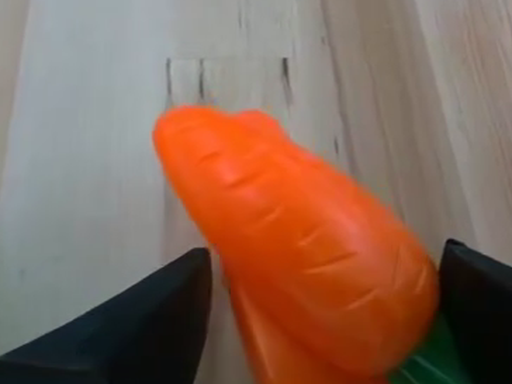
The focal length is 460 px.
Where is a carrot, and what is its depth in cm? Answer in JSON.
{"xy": [304, 266], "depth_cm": 8.6}
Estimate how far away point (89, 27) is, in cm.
13.3
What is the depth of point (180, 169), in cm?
9.7
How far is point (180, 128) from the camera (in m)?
0.100
